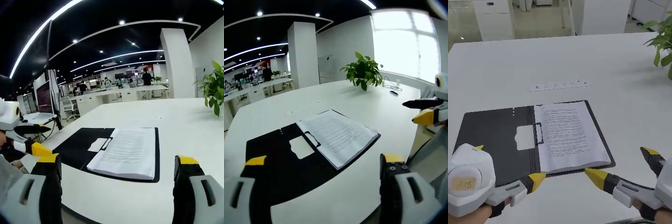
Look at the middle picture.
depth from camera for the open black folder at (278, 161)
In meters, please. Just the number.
0.243
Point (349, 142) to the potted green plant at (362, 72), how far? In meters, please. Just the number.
0.700
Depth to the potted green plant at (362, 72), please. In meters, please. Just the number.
0.808
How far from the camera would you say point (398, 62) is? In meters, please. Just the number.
1.729
